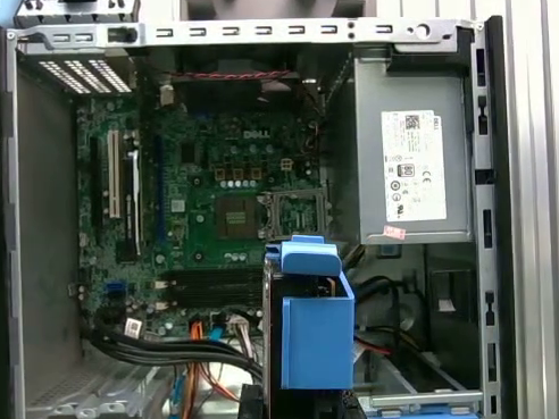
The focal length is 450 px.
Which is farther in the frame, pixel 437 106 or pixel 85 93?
pixel 85 93

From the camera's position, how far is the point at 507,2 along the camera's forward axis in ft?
1.593

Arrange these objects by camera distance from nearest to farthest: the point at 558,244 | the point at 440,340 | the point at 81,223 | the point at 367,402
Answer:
the point at 367,402 → the point at 440,340 → the point at 81,223 → the point at 558,244

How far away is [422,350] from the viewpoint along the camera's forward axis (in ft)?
1.442

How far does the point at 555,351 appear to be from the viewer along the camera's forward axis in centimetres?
48.0

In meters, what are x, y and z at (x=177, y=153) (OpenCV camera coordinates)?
(-0.103, -0.056, 0.454)

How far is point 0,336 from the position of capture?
0.944 feet

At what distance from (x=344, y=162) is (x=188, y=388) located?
9.39 inches

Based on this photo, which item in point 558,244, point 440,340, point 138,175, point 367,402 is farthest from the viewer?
point 558,244

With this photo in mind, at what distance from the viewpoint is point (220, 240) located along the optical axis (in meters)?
0.451

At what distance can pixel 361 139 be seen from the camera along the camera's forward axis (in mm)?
319

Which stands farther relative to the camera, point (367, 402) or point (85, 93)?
point (85, 93)

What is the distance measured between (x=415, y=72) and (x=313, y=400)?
0.261 m

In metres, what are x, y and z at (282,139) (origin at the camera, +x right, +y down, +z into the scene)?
(0.003, -0.071, 0.459)

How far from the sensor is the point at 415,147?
0.320 meters

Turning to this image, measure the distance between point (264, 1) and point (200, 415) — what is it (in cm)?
43.6

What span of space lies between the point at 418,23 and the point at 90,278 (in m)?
0.369

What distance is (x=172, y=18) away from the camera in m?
0.475

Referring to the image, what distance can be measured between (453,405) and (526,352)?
0.735 feet

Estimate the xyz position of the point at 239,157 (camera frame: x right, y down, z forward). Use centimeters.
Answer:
(-4.1, -5.3, 45.6)

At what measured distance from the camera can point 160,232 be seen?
447 mm

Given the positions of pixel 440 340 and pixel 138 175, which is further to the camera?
pixel 440 340

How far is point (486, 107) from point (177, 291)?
317mm
